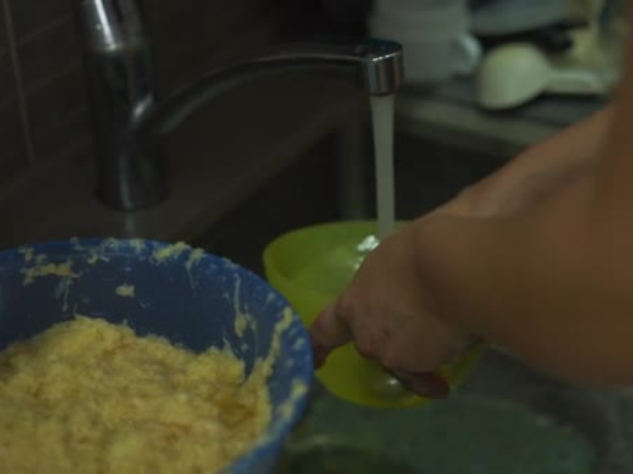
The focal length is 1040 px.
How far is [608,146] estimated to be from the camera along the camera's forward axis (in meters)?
0.41

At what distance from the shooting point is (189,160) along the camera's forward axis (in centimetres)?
102

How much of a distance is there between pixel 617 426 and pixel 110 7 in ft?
1.88

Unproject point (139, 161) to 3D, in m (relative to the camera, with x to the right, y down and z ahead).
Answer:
(-0.16, -0.07, 0.92)

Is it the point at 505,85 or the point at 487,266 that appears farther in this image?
the point at 505,85

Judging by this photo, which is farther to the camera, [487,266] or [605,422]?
[605,422]

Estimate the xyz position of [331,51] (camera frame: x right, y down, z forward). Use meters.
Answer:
(0.01, -0.14, 0.79)

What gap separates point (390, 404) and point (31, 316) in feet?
0.83

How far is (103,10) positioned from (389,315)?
0.38 meters

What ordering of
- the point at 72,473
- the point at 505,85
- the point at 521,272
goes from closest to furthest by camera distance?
the point at 521,272
the point at 72,473
the point at 505,85

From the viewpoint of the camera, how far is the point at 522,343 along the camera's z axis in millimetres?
473

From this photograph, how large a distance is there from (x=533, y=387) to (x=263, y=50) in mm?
411

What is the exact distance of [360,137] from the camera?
44.5 inches

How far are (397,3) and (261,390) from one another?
0.65m

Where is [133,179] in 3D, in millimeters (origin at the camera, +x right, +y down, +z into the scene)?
(-161, -51, 925)

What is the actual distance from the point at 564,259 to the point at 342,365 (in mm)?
316

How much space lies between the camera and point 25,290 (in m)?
0.62

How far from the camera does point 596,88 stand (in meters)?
1.10

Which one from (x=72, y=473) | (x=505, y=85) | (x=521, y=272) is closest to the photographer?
(x=521, y=272)

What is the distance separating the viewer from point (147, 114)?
0.88m

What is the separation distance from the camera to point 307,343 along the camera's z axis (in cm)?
54

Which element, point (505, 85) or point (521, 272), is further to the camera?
point (505, 85)

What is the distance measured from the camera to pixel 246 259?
1024 mm
